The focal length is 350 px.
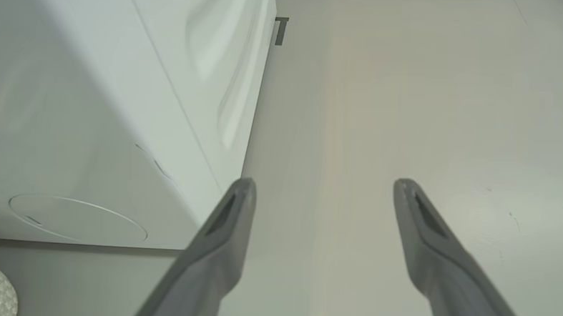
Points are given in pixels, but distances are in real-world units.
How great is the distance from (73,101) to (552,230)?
43.0 cm

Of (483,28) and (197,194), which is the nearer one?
(197,194)

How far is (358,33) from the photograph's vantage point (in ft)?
2.031

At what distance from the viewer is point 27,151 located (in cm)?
22.3

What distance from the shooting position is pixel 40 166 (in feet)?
0.776

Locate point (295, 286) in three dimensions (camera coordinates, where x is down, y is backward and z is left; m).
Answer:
(0.125, -0.338, -0.010)

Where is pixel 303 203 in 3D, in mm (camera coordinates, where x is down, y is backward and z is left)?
(52, -401, -21)

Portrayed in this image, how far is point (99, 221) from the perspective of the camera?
298mm

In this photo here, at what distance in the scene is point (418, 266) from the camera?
8.5cm

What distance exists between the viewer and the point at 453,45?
57.6cm

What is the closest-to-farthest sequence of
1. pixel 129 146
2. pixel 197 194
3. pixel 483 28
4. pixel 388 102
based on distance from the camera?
pixel 129 146 < pixel 197 194 < pixel 388 102 < pixel 483 28

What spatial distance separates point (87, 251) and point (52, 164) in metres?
0.182

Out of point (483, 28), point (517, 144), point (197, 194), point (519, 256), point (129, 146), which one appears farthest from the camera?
point (483, 28)

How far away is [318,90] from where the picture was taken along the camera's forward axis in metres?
0.529

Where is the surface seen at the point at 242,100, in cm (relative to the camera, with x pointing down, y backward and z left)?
(-6.5, -42.1, 4.9)

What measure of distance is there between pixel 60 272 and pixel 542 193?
523mm

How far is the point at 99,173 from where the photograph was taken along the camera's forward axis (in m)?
0.236

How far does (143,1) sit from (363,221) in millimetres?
282

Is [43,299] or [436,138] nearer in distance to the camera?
[43,299]

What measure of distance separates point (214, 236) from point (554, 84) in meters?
0.591

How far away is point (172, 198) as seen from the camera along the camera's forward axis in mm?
256

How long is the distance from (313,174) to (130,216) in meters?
0.212

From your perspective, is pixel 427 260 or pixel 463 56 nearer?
pixel 427 260
